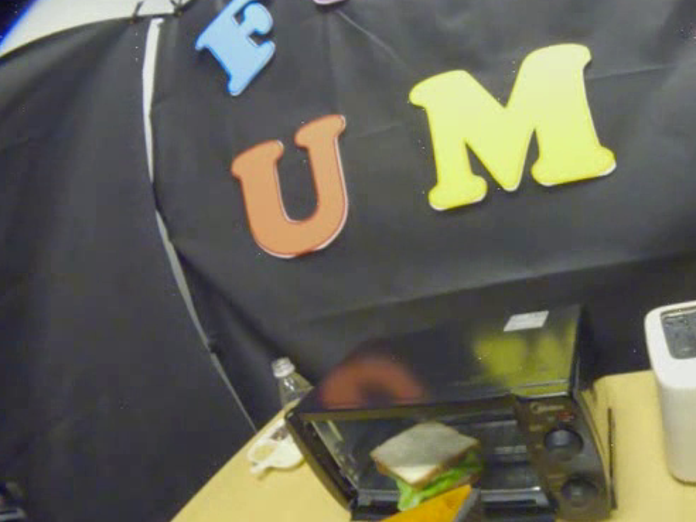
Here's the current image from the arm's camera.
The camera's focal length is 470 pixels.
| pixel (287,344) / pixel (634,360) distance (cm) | 80.8 |
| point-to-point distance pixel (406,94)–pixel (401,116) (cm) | 5.3 |
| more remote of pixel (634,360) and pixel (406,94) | pixel (406,94) |
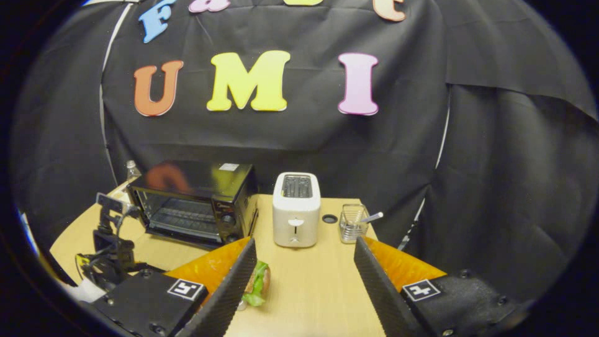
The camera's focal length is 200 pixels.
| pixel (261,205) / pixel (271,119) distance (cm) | 38.9 |
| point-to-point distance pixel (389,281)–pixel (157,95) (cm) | 109.3 |
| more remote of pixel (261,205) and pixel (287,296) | pixel (261,205) |
